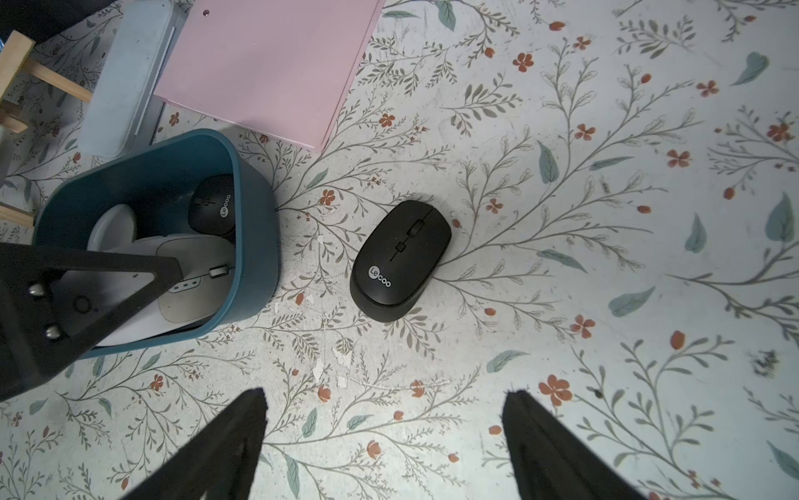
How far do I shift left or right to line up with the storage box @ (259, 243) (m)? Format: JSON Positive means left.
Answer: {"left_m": 0.109}
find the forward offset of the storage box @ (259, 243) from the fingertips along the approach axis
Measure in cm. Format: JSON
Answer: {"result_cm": 14.8}
